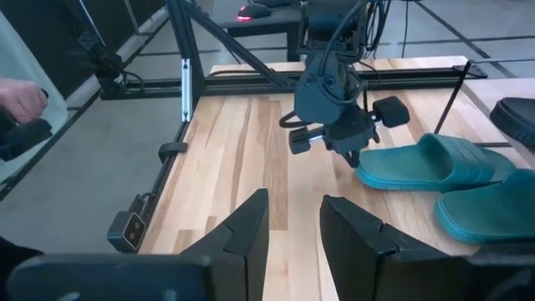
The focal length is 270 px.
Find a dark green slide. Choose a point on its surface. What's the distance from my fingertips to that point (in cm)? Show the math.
Where the fingertips would meet: pixel (294, 198), depth ≈ 10.9 cm
Dark green slide: pixel (443, 164), depth ≈ 45.8 cm
Forward = object depth − fingertip depth = 45.8 − 10.9 = 34.9 cm
Right of the fingertips ≈ 28.8 cm
Down from the fingertips ≈ 0.2 cm
Distance = √(forward² + right² + down²) = √(34.9² + 28.8² + 0.2²) = 45.2 cm
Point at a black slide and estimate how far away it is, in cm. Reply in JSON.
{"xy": [513, 112], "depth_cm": 31.5}
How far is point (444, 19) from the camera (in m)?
3.225
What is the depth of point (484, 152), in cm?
47.6
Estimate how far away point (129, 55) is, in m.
3.109
